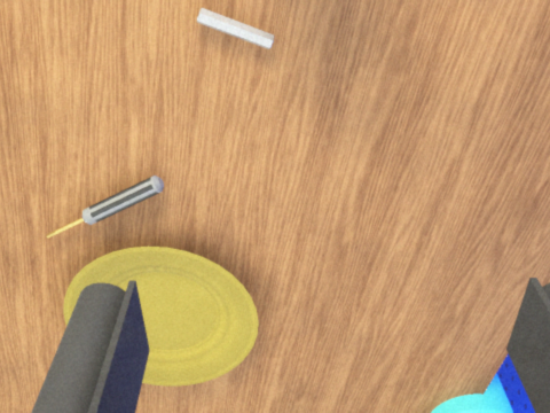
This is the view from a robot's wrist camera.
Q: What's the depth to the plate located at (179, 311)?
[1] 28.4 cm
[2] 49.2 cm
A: [2]
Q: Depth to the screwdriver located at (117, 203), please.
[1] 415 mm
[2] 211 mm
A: [1]
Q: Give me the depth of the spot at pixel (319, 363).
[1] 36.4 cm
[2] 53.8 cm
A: [2]
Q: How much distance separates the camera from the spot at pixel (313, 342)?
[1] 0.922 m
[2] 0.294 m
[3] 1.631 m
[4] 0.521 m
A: [4]
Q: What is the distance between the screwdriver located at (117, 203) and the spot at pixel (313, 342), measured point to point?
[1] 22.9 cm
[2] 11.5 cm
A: [1]
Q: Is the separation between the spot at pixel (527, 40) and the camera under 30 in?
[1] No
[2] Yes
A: [2]
